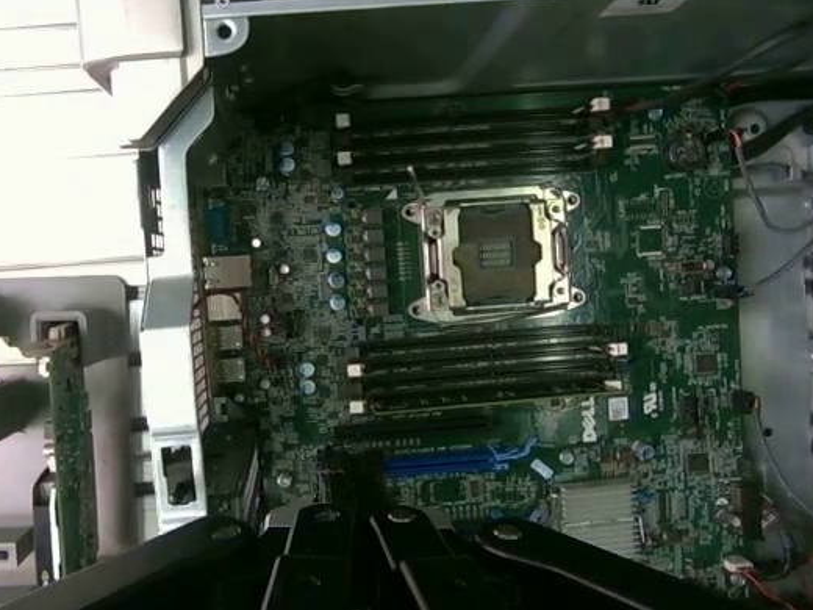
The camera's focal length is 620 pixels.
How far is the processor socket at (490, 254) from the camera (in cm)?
35.4
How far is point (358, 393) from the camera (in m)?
0.339
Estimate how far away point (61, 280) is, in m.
0.364
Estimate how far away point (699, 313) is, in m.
0.355
